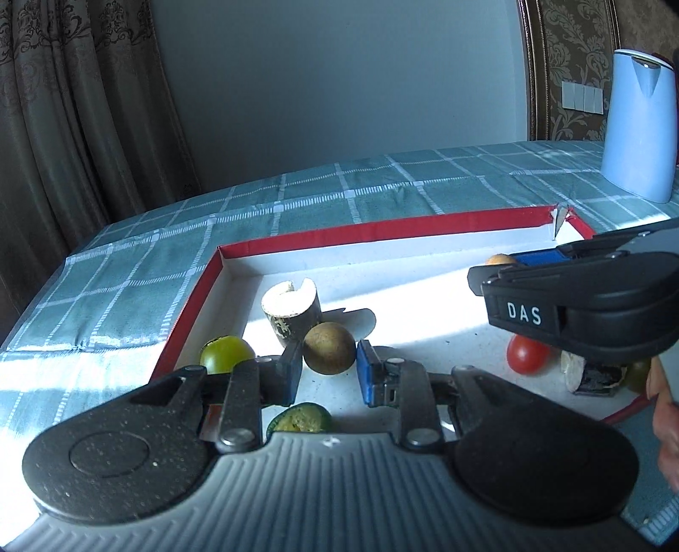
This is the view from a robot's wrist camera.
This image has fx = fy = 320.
Operator: Which of these two is further from the camera: the checked tablecloth near [382, 182], the tan round fruit near [329, 347]?
A. the checked tablecloth B. the tan round fruit
Robot: A.
Operator: Which of these two is further from the camera: the red tomato near [526, 354], the spot at pixel [124, 52]?
A. the red tomato near [526, 354] B. the spot at pixel [124, 52]
Robot: B.
Operator: Which of these two is further from the camera: the cut green fruit near [301, 418], the green tomato near [226, 354]?
A. the green tomato B. the cut green fruit
Robot: A.
Operator: Which of these two is further from the camera: the spot at pixel [421, 82], the red tray near [382, 231]?
A. the spot at pixel [421, 82] B. the red tray near [382, 231]
Robot: A.
Operator: Which of these two is further from the camera: the spot at pixel [163, 95], the spot at pixel [489, 443]?
A. the spot at pixel [489, 443] B. the spot at pixel [163, 95]
Robot: B.
